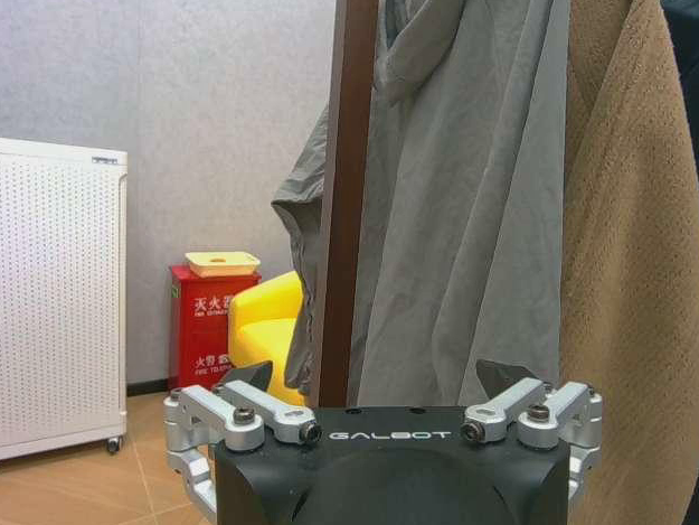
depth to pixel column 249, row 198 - 2.02 m
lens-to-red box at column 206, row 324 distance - 1.73 m
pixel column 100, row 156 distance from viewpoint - 1.34 m
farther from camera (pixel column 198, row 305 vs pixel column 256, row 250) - pixel column 256, row 250
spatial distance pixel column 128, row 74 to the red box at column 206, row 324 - 1.00 m
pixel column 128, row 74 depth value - 1.69 m
